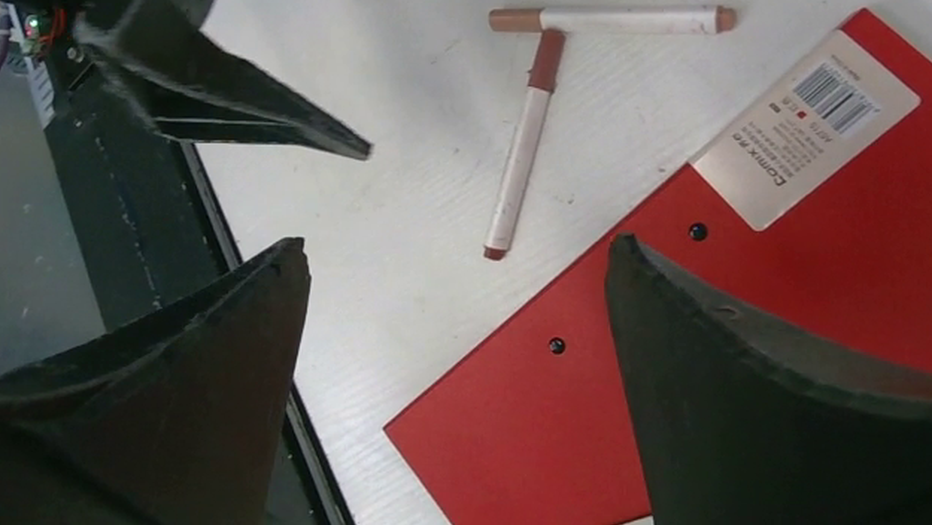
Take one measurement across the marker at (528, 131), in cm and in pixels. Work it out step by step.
True size ~ 12.5 cm
Endpoints: (494, 260), (556, 30)
Apparent size = sqrt((556 - 494)**2 + (260 - 30)**2) = 238 px
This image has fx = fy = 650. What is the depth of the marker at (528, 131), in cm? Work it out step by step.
Distance = focal length * true size / apparent size = 650 * 12.5 / 238 = 34.1 cm
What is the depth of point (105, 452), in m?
0.065
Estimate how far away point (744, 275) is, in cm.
27.5
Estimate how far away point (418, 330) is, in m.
0.368
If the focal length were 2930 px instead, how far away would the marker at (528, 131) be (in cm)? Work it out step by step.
Distance = focal length * true size / apparent size = 2930 * 12.5 / 238 = 153.9 cm
